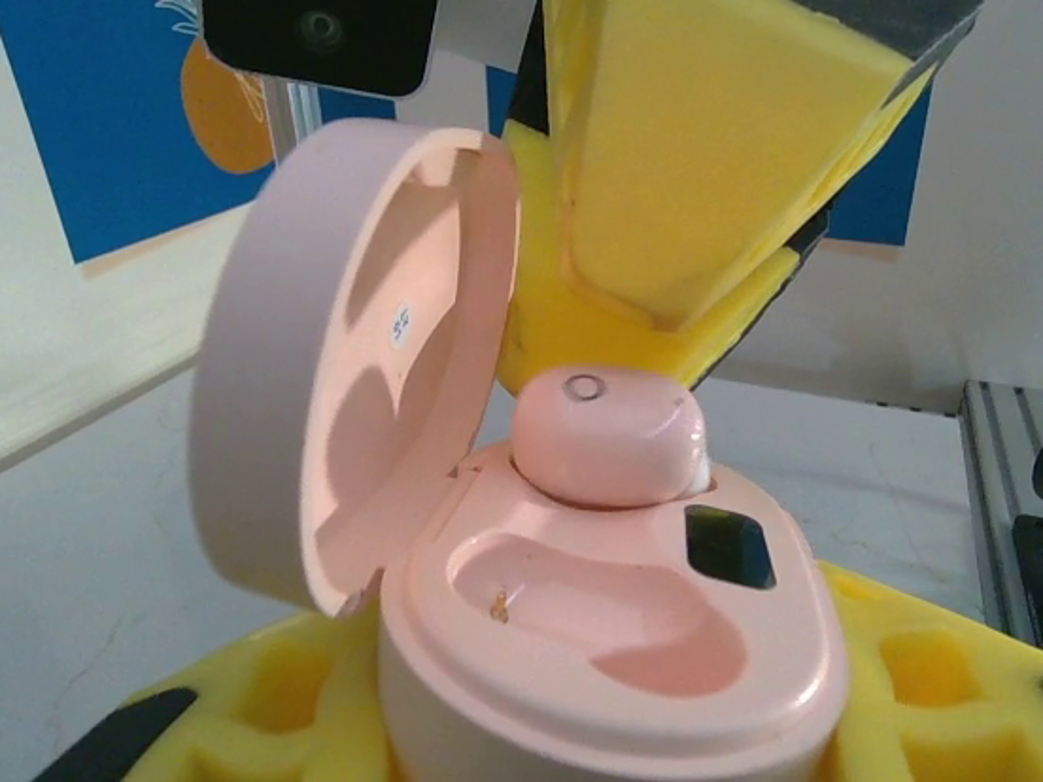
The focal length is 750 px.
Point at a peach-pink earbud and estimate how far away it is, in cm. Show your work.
Position in the image: (607, 437)
Endpoints: (512, 437), (703, 437)
Apparent size = 703 - 512 = 191 px
True size ≈ 2.1 cm
Distance = focal length * true size / apparent size = 750 * 2.1 / 191 = 8.2 cm
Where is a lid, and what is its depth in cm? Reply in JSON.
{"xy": [305, 405], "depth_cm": 5.2}
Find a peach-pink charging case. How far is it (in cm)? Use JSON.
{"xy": [624, 639], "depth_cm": 6.4}
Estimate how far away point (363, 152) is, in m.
0.06
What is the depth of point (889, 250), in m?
0.68
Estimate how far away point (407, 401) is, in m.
0.08
